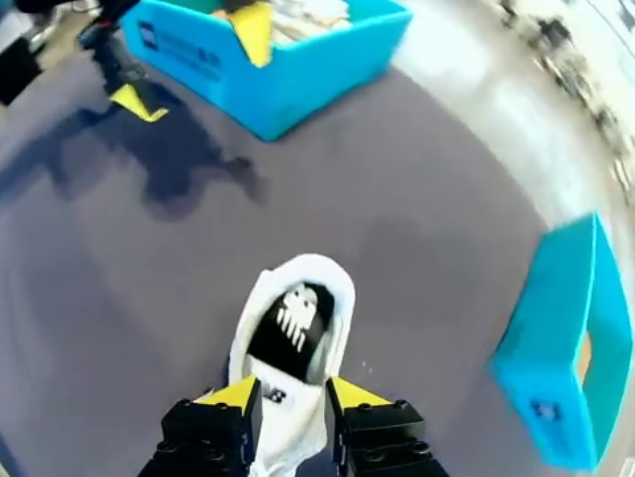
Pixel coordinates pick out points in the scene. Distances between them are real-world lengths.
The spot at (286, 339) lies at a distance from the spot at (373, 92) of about 39.2 cm.
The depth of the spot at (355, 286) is 29.2 cm.
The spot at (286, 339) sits 22.1 cm from the camera.
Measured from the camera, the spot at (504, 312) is 33.2 cm away.
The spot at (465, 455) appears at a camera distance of 25.3 cm.
